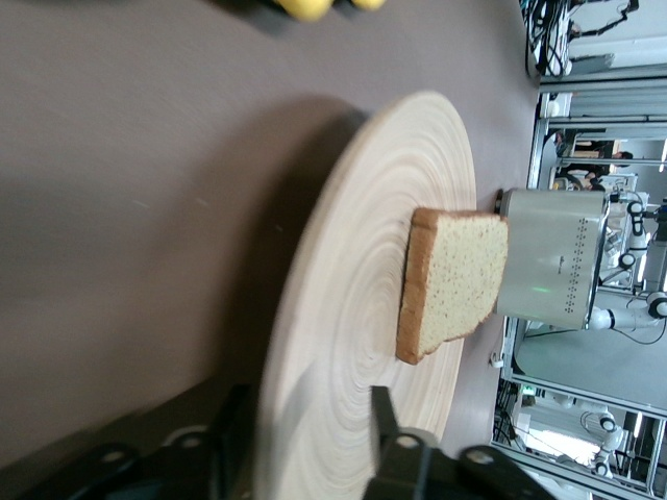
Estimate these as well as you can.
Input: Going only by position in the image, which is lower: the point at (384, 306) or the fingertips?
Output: the fingertips
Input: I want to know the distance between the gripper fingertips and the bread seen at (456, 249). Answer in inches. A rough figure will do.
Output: 7 inches
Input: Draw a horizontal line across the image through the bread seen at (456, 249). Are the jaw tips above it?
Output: no
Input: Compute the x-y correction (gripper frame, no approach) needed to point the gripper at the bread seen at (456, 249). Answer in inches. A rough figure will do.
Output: right 4 inches and up 2 inches
